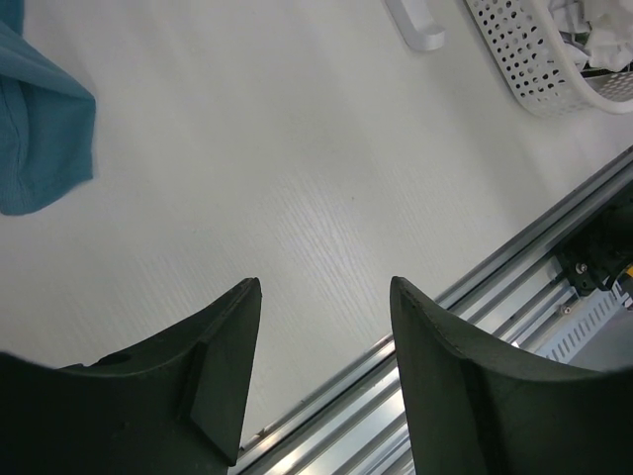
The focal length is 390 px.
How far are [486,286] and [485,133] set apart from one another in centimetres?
16.8

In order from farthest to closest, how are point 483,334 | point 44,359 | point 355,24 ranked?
point 355,24, point 44,359, point 483,334

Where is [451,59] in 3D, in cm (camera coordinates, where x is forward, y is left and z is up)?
(41.6, -14.1, 19.3)

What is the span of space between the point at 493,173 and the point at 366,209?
0.546 feet

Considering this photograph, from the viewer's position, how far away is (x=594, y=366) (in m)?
0.452

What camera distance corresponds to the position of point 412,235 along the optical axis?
1.236 feet

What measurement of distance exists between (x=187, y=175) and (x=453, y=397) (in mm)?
278

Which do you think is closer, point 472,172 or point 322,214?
point 322,214

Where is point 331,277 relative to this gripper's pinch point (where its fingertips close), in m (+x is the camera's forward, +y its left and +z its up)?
(0.193, -0.008, -0.016)

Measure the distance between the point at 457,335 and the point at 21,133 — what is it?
0.292 meters

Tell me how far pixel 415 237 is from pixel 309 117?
0.152 metres

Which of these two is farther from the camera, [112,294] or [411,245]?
[411,245]

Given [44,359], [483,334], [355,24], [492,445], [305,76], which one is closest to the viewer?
[492,445]

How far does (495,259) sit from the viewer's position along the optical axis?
1.359 ft

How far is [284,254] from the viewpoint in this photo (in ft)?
1.078

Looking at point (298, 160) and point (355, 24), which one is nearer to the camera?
point (298, 160)

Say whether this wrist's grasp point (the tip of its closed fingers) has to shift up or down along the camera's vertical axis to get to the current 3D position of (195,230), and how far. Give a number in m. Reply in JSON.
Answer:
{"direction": "up", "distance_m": 0.026}

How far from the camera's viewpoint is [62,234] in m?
0.271

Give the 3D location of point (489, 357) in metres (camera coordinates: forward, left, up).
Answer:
(0.075, -0.033, -0.023)

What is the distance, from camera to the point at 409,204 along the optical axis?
1.241 feet

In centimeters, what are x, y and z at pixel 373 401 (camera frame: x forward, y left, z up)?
(34.7, -4.7, -14.7)

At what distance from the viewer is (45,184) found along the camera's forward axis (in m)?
0.265

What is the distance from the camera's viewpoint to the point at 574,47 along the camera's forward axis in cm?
41.1

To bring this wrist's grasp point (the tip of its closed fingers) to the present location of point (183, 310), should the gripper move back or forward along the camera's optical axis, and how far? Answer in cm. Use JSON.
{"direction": "forward", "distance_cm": 14.6}

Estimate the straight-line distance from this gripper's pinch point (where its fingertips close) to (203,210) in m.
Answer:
0.189

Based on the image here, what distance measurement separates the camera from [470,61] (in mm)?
426

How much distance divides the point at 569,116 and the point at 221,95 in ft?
1.397
